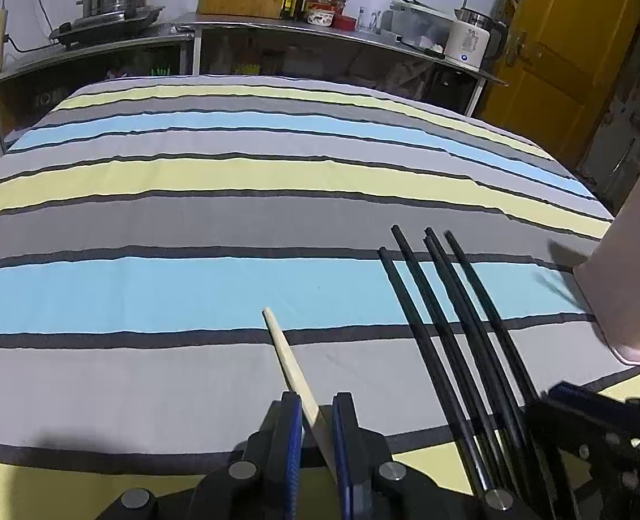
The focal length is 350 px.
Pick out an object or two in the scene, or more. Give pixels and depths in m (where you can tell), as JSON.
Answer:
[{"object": "striped cloth", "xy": [153, 201], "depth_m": 0.192}, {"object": "yellow door", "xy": [566, 20]}, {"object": "counter", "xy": [237, 22], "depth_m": 0.847}, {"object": "pale wooden chopstick", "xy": [286, 348], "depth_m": 0.138}]

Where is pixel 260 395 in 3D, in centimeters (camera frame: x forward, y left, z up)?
(12.2, 2.3, -5.0)

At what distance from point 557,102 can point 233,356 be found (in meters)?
1.881

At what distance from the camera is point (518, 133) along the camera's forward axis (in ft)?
4.633

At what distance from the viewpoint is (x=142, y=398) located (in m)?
0.110

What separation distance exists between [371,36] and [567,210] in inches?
43.75

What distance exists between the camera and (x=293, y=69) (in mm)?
1276

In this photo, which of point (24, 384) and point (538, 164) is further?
point (538, 164)

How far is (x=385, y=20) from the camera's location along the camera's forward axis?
125.5 cm

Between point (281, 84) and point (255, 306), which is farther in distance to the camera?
point (281, 84)

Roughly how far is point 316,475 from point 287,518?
4.5 cm

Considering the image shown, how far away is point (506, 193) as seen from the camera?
0.995 feet

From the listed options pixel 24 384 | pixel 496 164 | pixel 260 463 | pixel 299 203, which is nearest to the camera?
pixel 260 463

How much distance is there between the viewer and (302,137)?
11.28 inches

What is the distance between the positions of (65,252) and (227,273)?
9.5 centimetres

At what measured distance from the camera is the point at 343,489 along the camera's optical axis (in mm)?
70

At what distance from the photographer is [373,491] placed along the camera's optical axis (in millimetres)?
68

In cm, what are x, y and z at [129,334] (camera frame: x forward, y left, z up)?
(12.8, 8.0, -2.9)
